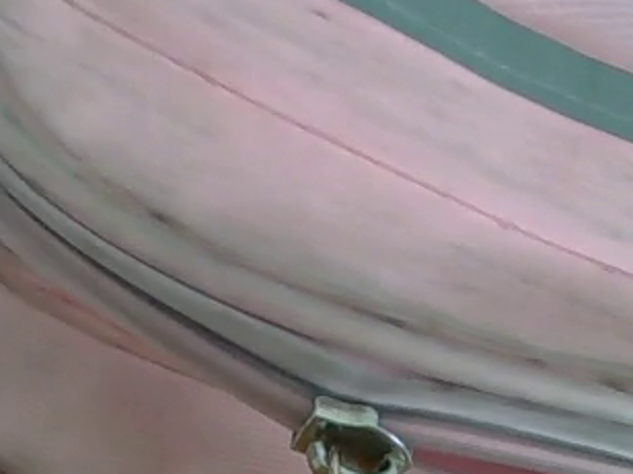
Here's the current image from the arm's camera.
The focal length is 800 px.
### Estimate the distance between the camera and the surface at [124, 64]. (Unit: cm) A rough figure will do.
10 cm

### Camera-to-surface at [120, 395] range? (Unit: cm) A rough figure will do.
12 cm

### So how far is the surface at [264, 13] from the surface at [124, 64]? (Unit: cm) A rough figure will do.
2 cm

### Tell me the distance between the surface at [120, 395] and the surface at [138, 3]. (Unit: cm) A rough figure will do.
5 cm

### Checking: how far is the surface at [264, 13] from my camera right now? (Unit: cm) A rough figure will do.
10 cm

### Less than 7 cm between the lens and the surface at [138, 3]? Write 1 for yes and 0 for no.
0

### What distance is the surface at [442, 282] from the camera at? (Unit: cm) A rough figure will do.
11 cm

